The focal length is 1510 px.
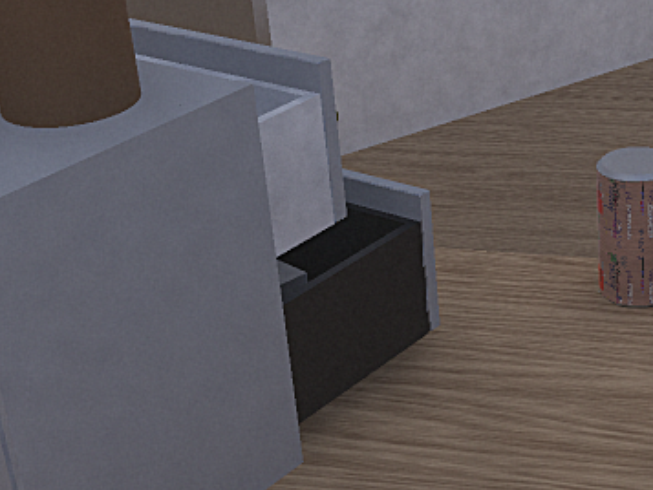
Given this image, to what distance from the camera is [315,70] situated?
3.437 feet

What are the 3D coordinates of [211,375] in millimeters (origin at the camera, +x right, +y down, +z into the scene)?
(-75, 86, 999)

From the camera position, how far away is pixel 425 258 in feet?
3.899

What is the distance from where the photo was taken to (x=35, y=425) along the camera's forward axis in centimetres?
89.5

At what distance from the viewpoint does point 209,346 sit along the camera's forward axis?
0.992 meters

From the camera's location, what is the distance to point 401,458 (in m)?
1.085

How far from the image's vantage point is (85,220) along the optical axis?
88.9 centimetres

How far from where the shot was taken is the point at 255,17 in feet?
8.090

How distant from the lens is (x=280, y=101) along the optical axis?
3.515 ft

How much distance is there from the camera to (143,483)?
97.3cm
